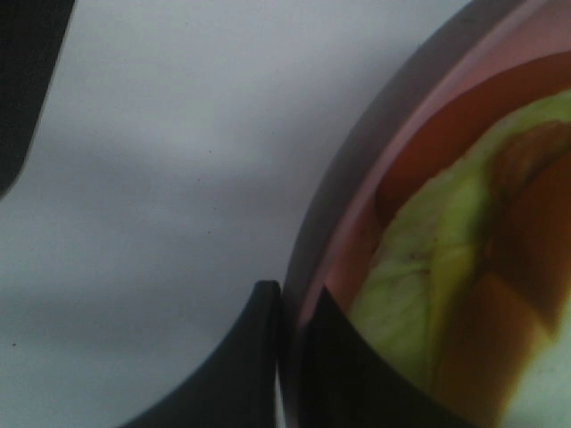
Question: How far into the scene is the point at x=191, y=172, counting from the camera?
[A] 0.125 m [B] 0.352 m [C] 0.210 m
Answer: C

Question: How far into the scene is the point at x=284, y=99, counting from the camera?
[A] 0.108 m [B] 0.213 m [C] 0.300 m [D] 0.152 m
Answer: B

Question: How far into the scene is the point at x=518, y=100, counting from the camera?
[A] 0.106 m [B] 0.070 m
Answer: A

Question: How far into the scene is the point at x=318, y=135, counting from the camera?
[A] 0.226 m [B] 0.161 m
Answer: A

Question: How far into the scene is the point at x=230, y=174, counting from the camera?
[A] 0.217 m [B] 0.090 m [C] 0.336 m [D] 0.140 m
Answer: A

Question: How far into the scene is the point at x=463, y=161, counting from the camera?
[A] 0.024 m [B] 0.051 m [C] 0.221 m [D] 0.106 m
Answer: D

Question: What's the z-distance of the point at x=117, y=288 from the camera?
[A] 0.060 m [B] 0.217 m [C] 0.114 m
Answer: B

Question: Roughly how far is the point at x=191, y=172 from the point at x=318, y=135 in the actual scene?
[A] 0.138 m [B] 0.066 m
Answer: B

